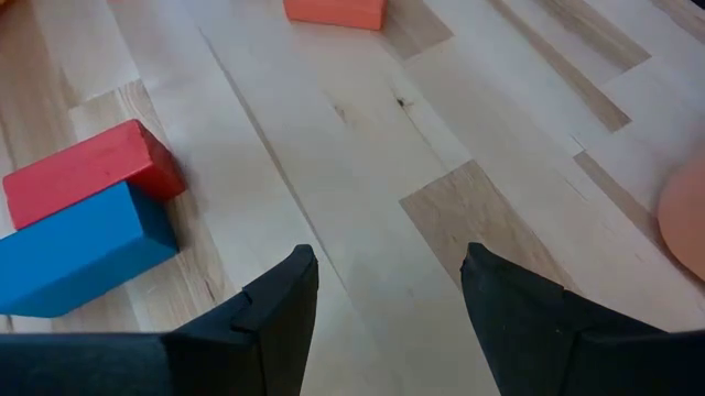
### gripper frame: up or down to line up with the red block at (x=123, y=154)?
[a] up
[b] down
[a]

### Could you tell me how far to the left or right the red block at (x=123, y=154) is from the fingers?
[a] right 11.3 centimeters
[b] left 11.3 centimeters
[b]

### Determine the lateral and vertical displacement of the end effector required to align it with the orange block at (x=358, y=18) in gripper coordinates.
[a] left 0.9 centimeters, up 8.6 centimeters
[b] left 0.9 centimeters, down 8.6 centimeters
[a]

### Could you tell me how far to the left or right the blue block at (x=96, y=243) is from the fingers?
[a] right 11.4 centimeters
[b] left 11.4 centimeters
[b]

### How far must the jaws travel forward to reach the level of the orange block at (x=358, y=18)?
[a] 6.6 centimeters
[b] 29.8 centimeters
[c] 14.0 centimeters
[c]

